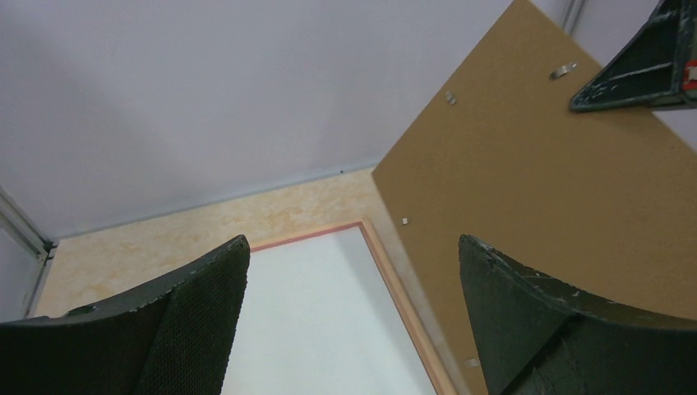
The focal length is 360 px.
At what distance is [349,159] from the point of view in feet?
2.792

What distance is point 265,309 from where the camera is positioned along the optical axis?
58.2 centimetres

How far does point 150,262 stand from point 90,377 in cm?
69.0

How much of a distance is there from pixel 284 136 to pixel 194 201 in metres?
0.244

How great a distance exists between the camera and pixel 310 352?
528mm

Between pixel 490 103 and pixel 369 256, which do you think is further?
pixel 369 256

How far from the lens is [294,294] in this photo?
1.977ft

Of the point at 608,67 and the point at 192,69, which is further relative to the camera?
the point at 192,69

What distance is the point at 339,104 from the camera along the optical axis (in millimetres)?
748

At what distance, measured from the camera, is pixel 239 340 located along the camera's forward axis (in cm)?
54.2

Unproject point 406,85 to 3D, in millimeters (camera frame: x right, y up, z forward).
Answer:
(114, 245, 775)

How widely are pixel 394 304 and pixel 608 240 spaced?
1.175 ft

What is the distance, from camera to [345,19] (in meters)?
0.640

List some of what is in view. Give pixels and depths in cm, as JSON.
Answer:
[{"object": "frame rail", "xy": [403, 304], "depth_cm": 58.1}]

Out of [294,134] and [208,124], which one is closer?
[208,124]

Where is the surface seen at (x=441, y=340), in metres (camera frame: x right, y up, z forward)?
(0.134, -0.219, 0.543)

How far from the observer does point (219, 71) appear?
0.623 meters

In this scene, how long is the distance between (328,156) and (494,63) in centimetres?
49.7
